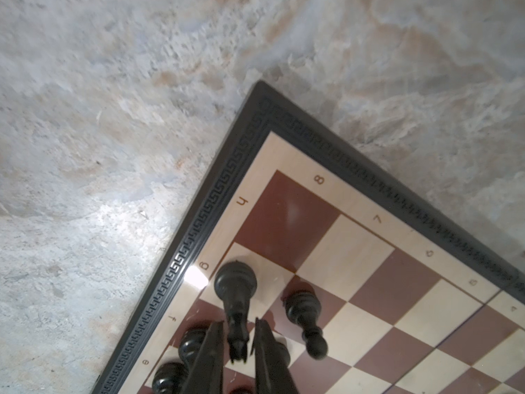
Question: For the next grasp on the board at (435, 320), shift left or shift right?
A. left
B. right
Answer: B.

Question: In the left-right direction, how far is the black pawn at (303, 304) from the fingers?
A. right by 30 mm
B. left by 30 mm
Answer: A.

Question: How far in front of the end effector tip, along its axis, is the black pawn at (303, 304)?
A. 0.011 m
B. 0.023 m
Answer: A.

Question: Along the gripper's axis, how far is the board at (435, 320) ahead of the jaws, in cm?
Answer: 1.8 cm

